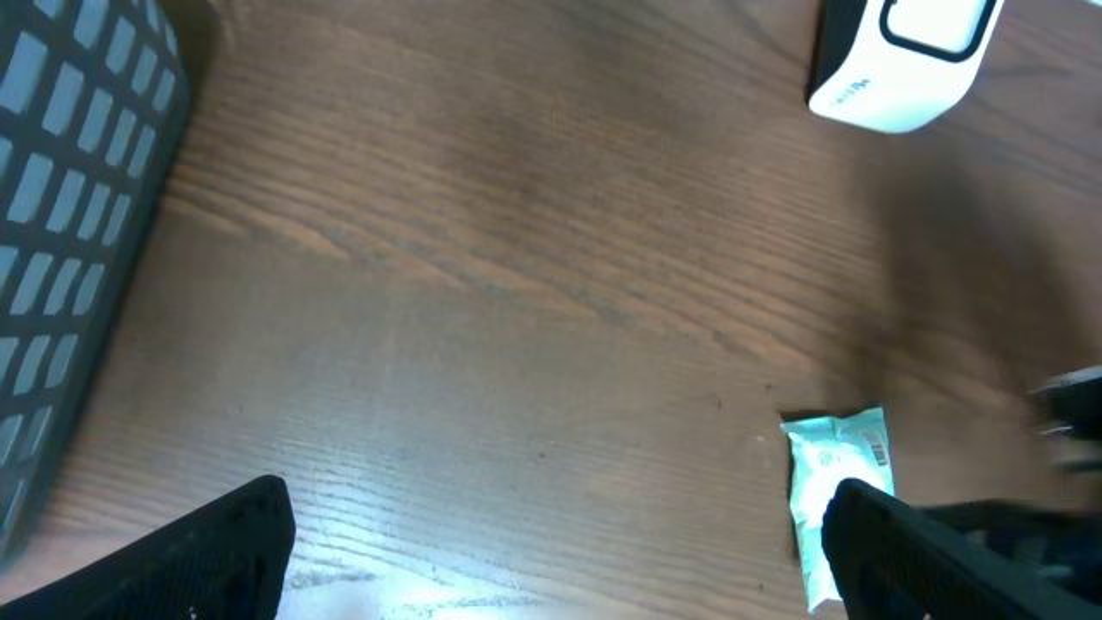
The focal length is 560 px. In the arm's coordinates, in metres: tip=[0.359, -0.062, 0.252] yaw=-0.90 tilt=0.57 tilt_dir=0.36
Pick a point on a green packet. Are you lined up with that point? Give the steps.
Green packet: pixel (839, 445)
Going straight down, the gripper lands at: (469, 397)
Offset right in the picture ≈ 0.259 m
Offset up in the picture ≈ -0.033 m
Picture right, in the arm's axes = (cos(yaw), sin(yaw)) = (cos(-0.90), sin(-0.90)) = (0.622, -0.783)
Picture up, in the arm's axes = (-sin(yaw), cos(yaw)) = (0.783, 0.622)
Move = offset right × picture right + offset up × picture up = 0.259 × (0.622, -0.783) + (-0.033) × (0.783, 0.622) = (0.135, -0.223) m
Goal = tip + move = (0.359, -0.062) + (0.135, -0.223) = (0.494, -0.285) m
Distance to move = √(0.135² + (-0.223)²) = 0.261 m
Lined up (within 0.02 m)? 0.261 ≥ 0.02, so no
